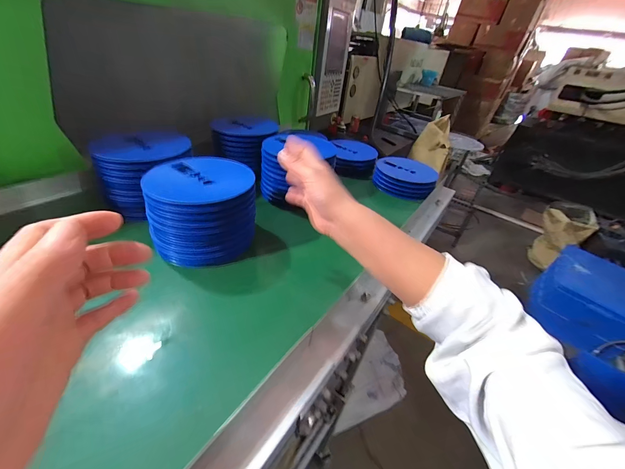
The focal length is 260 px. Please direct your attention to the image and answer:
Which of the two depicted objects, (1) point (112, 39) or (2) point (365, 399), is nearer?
(1) point (112, 39)

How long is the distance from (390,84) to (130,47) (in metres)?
2.35

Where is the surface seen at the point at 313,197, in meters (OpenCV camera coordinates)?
(0.001, -0.045, 0.324)

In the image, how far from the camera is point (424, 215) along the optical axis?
647 mm

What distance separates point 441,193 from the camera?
82.4 cm

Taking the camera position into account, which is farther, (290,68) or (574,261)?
(574,261)

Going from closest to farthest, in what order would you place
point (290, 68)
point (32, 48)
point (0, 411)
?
point (0, 411)
point (32, 48)
point (290, 68)

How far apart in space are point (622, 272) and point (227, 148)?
2774 mm

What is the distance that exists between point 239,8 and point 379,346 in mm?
1667

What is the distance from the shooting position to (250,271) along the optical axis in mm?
498

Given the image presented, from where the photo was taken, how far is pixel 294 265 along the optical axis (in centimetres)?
50.2

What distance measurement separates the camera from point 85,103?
0.71 m

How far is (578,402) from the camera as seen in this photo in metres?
0.20

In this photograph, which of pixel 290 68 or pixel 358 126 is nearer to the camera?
pixel 290 68

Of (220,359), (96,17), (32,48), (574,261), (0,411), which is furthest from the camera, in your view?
(574,261)

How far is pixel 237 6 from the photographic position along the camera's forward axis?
32.41 inches

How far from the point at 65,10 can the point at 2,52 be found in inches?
7.68

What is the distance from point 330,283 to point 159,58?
0.84 metres

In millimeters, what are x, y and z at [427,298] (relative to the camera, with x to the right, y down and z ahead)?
(127, 71, 293)

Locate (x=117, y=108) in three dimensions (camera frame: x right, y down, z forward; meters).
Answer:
(-0.565, -0.363, 0.766)

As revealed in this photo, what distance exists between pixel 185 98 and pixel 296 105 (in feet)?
1.60

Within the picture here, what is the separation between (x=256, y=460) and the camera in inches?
9.82

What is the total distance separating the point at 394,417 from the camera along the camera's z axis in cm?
124.2
